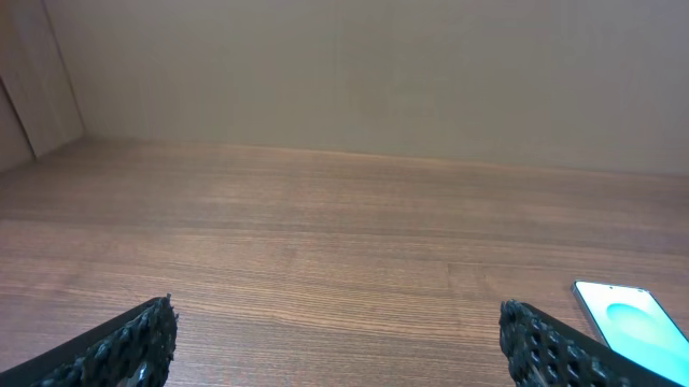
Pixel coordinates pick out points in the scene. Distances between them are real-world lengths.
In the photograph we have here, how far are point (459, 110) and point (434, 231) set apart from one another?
25.3 cm

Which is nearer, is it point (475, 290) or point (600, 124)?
point (475, 290)

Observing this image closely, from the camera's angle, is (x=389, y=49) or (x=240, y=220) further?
(x=389, y=49)

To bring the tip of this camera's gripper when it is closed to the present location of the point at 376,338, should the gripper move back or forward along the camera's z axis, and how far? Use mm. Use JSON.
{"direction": "forward", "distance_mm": 198}

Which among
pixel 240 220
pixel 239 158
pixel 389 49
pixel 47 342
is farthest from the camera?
pixel 239 158

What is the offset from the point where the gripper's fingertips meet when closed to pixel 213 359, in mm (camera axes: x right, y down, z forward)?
(-102, 95, 175)

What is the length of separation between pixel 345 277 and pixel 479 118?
1.271ft

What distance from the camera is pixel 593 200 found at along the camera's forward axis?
20.29 inches

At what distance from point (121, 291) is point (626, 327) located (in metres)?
0.459

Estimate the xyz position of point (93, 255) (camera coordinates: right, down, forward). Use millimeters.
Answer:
(-270, 65, 370)

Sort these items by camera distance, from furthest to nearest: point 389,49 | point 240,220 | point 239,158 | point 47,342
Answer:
point 239,158 > point 389,49 > point 240,220 > point 47,342

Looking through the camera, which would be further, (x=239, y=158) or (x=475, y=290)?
(x=239, y=158)

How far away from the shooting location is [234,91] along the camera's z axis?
60.0 centimetres

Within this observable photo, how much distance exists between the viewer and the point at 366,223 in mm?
441

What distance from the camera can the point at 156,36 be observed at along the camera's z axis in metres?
0.564

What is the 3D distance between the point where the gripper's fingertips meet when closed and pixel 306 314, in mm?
232

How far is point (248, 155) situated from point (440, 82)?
1.135 feet

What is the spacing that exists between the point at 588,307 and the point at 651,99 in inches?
16.86

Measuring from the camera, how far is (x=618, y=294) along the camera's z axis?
33.6cm

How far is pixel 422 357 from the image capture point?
279mm

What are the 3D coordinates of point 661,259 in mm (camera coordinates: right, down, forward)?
(365, 75, 398)

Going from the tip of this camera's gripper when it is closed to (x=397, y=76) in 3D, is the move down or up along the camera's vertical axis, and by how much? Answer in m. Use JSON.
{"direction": "up", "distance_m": 0.224}

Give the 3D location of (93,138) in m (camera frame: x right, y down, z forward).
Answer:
(-0.476, -0.106, 0.652)

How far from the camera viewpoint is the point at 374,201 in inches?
19.25

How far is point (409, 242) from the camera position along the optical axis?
0.410m

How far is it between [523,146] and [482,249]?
29.1 centimetres

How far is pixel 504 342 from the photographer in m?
0.102
